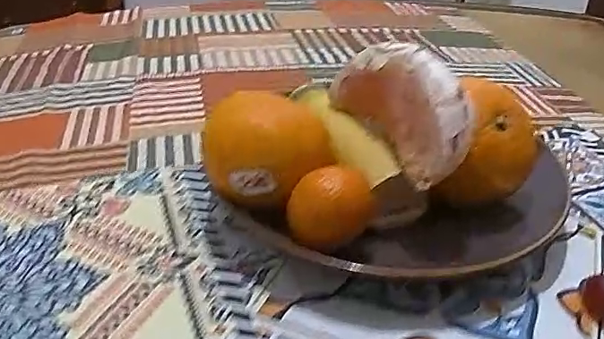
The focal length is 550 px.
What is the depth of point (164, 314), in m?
0.221
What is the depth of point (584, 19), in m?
1.582
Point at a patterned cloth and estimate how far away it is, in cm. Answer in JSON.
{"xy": [44, 307], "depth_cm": 21.4}
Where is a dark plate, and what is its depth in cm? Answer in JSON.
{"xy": [452, 242], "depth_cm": 26.0}
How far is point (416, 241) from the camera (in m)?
0.261
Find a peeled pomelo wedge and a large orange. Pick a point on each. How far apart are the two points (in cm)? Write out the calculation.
Peeled pomelo wedge: at (402, 89), depth ≈ 24.2 cm
Large orange: at (263, 141), depth ≈ 23.1 cm
Difference in the image plane ≈ 6.6 cm
Depth difference = 24.2 - 23.1 = 1.1 cm
Total distance = √(difference in the image plane² + depth difference²) = √(6.6² + 1.1²) = 6.7 cm
